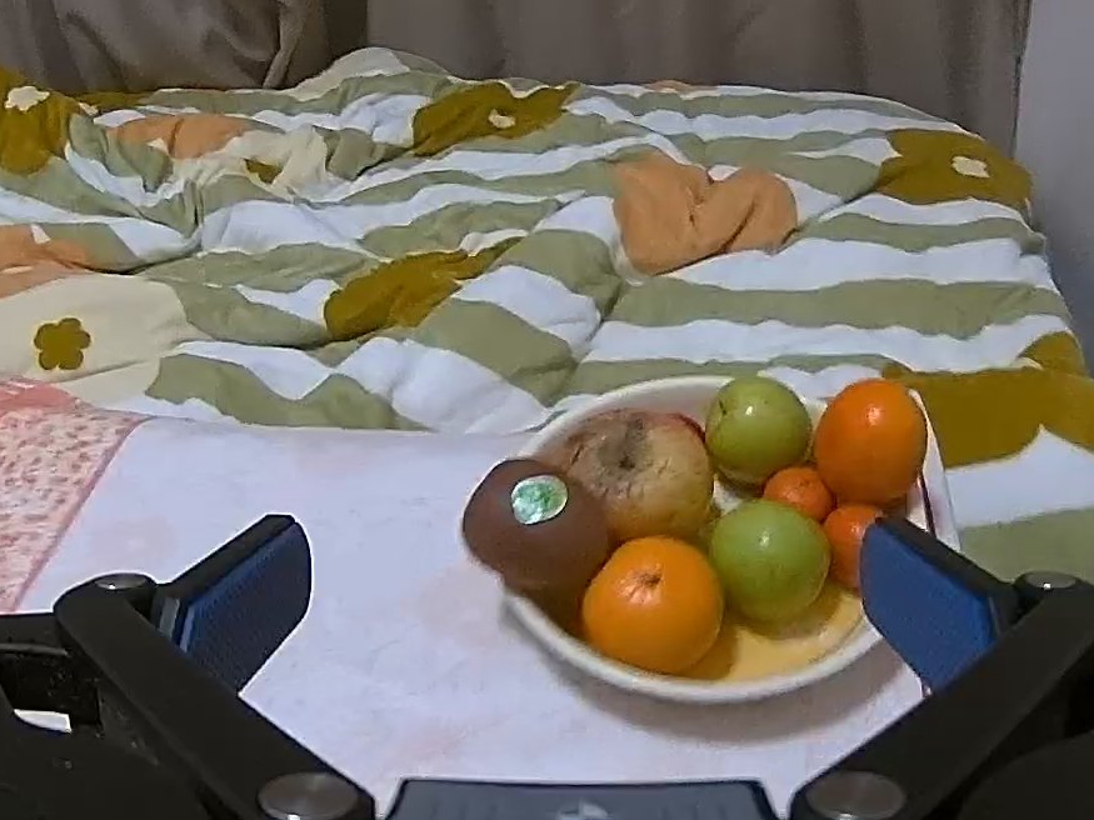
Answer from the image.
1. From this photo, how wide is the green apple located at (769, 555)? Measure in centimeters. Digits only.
4.8
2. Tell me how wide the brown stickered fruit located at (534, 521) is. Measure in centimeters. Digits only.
6.0
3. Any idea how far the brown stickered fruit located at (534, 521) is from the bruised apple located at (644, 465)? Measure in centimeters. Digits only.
6.4
